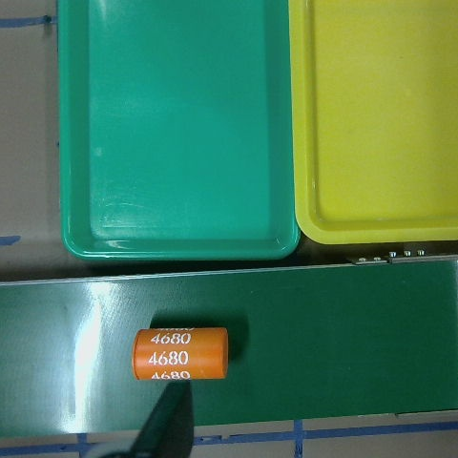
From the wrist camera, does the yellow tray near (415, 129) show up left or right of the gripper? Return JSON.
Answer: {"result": "right"}
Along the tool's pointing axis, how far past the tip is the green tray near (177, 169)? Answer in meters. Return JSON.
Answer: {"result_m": 0.343}
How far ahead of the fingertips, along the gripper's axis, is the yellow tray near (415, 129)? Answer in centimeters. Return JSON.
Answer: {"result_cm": 35.8}
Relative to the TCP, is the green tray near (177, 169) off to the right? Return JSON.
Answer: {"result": false}
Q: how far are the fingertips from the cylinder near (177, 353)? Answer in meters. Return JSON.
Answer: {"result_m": 0.286}
